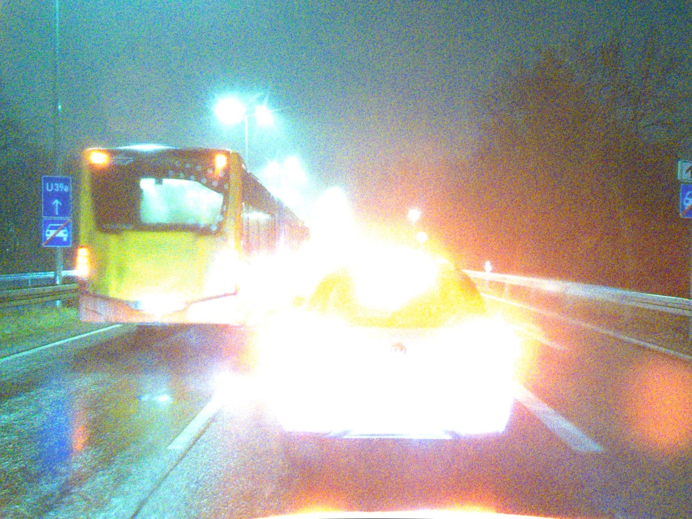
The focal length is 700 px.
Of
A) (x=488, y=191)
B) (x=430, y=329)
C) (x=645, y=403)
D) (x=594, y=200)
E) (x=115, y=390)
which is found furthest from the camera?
(x=488, y=191)

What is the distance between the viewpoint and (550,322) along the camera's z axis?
16091mm

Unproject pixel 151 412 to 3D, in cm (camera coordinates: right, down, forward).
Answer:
(-296, 222, 1075)

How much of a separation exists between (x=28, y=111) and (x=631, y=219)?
831 inches

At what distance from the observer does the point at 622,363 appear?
1013cm

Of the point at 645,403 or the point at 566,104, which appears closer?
the point at 645,403

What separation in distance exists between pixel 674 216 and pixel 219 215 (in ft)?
27.5

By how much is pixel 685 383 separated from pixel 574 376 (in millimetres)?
1335

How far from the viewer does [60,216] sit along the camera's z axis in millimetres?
16042

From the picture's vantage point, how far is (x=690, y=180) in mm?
12779

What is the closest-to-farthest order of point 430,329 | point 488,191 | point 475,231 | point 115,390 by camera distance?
point 430,329, point 115,390, point 488,191, point 475,231

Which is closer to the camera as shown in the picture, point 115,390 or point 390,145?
point 390,145

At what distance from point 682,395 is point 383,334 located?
191 inches

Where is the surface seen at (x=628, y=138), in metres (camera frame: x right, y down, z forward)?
(10.45, -4.27, 25.43)

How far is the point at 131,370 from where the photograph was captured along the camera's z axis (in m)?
10.9

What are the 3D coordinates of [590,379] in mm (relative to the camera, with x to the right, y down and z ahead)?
(3139, 1468, 8876)

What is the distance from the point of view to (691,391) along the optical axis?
7.97 m

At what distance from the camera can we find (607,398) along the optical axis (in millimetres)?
7564

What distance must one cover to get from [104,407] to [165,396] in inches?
35.4

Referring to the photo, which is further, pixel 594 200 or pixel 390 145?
pixel 594 200

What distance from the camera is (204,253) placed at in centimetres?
1083

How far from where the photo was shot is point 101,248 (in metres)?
10.8

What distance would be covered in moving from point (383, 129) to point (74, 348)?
8351mm
